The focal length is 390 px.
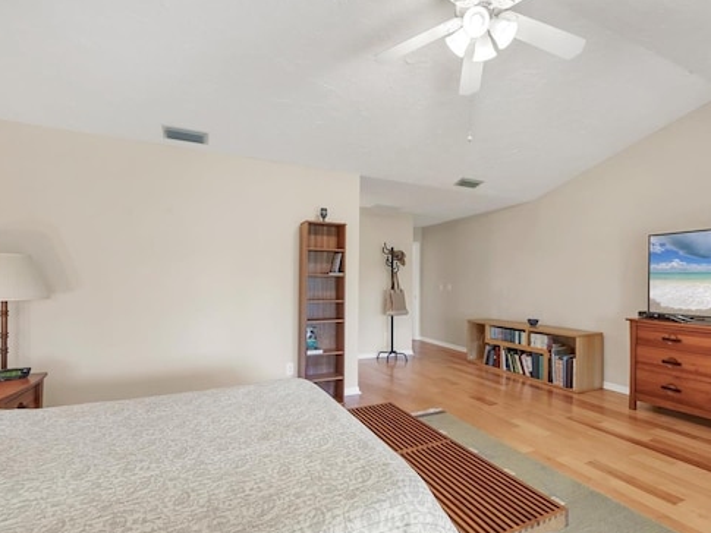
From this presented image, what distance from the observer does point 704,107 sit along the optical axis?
3119 millimetres

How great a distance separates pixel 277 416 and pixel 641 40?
3094mm

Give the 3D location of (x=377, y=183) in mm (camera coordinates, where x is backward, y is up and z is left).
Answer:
(-4273, 902, -265)

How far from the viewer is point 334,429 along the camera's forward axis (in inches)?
56.2

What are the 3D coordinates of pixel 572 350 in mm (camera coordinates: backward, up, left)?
(-4003, -936, -2410)

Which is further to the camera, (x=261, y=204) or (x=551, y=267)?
(x=551, y=267)

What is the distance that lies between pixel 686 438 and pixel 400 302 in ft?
11.9

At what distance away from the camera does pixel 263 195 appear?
3596mm

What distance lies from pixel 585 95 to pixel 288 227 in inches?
107

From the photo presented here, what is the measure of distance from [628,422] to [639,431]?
19 cm

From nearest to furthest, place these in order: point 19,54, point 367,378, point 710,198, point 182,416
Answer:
point 182,416 < point 19,54 < point 710,198 < point 367,378

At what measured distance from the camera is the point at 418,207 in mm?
5416

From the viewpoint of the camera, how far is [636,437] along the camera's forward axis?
8.53ft

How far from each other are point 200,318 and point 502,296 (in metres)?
3.93

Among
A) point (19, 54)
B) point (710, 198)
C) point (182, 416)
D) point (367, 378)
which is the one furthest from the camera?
point (367, 378)

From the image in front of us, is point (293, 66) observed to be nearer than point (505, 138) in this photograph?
Yes

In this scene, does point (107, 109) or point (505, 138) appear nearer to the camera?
point (107, 109)

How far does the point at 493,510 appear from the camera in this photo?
1359 millimetres

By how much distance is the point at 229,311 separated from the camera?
3.47m

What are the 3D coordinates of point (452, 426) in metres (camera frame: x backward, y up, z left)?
(-2.94, -1.27, -0.78)

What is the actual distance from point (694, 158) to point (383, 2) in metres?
3.08

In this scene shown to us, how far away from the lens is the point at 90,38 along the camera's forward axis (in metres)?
2.36

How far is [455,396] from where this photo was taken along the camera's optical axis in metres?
3.75
